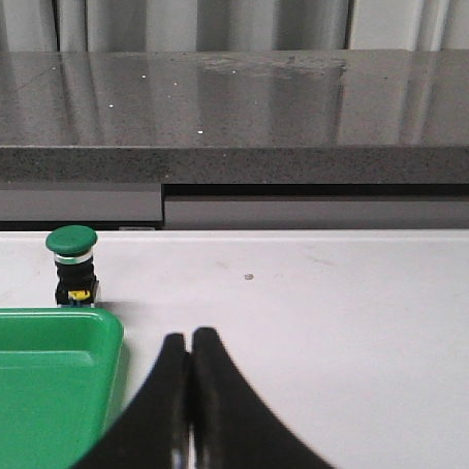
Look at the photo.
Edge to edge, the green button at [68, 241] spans 3.7 cm.
